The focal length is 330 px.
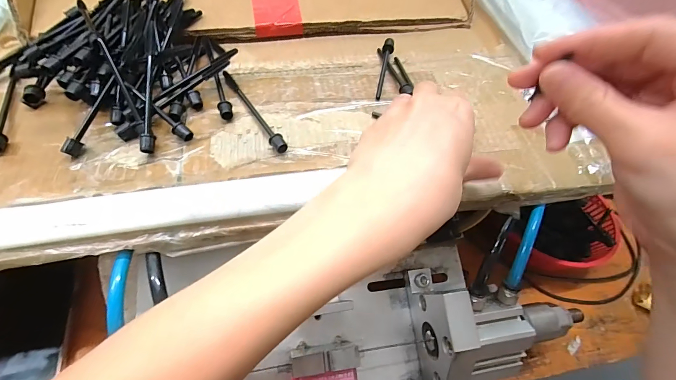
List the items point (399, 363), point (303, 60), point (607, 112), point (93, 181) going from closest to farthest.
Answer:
point (607, 112), point (93, 181), point (399, 363), point (303, 60)

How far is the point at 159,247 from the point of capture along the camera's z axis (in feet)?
0.66

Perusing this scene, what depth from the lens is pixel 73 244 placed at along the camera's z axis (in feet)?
0.63

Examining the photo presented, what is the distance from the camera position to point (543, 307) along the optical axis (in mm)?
265

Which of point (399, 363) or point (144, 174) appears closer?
point (144, 174)

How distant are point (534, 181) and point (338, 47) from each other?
0.694 ft

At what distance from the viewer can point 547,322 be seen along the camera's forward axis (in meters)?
0.26

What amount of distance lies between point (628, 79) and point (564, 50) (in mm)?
38

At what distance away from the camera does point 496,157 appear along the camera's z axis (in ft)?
0.83

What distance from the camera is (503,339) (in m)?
0.23

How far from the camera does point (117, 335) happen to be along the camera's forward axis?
0.13 m

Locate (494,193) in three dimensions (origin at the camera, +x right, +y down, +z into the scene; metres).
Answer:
(0.112, 0.003, 0.234)

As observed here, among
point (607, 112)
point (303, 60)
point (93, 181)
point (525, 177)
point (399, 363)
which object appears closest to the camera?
point (607, 112)

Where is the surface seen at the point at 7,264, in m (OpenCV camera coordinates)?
(-0.189, 0.042, 0.186)

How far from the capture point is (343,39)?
12.88 inches

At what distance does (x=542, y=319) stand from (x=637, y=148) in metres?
0.18

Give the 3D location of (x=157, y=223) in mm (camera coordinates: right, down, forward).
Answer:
(-109, 20, 196)

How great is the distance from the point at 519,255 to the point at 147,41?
330 millimetres

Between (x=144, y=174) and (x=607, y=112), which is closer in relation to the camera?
(x=607, y=112)

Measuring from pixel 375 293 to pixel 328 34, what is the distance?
0.25 metres

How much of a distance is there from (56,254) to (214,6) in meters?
0.25

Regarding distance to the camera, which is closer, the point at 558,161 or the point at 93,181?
the point at 93,181

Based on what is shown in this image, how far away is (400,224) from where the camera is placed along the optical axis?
0.13 meters
